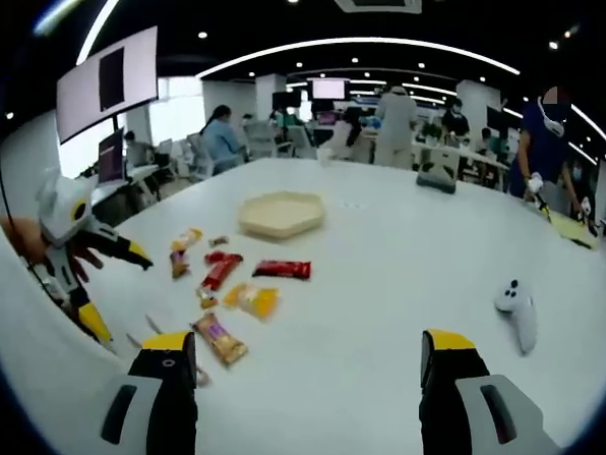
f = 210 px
Input: I need the depth offset of the point at [396, 99] relative to the point at [376, 176], please.
1) 36.8in 2) 76.3in 3) 158.1in
Output: 1
Input: What's the distance from my viewpoint to the point at [183, 308]?
1) 6.7in 2) 17.2in 3) 10.7in
Output: 3
Input: Which one is more in the foreground, the point at [447, 138] or the point at [262, 180]?
1) the point at [447, 138] 2) the point at [262, 180]
Output: 2
Input: Guess how far the point at [206, 65] is from the lens.
1) 82.3in 2) 145.0in
Output: 2
Input: Would you say the point at [336, 315] sits under 20in away from the camera?
1) Yes 2) No
Output: 1
Input: How far is the point at [336, 315] located from the point at [206, 65]?
1) 450.9in 2) 227.1in
Output: 2
